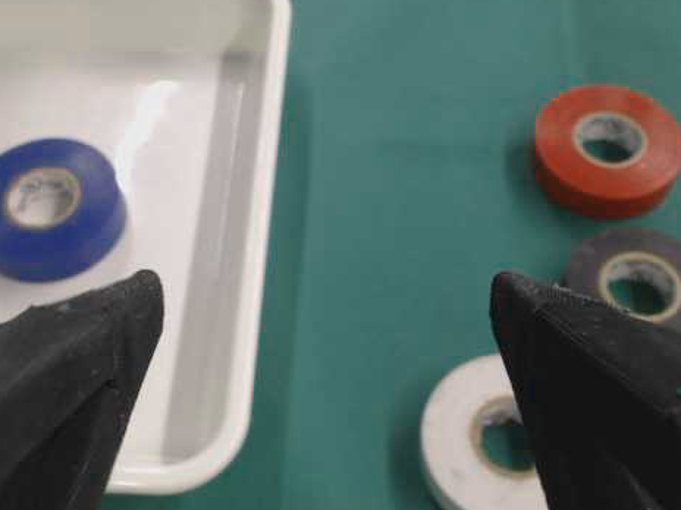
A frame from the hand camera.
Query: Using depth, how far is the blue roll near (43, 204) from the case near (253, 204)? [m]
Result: 0.115 m
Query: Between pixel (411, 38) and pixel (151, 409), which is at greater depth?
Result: pixel (411, 38)
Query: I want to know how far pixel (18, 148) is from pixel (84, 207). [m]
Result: 0.053 m
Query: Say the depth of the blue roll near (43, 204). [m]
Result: 0.467 m
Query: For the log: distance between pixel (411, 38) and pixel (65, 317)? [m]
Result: 0.444 m
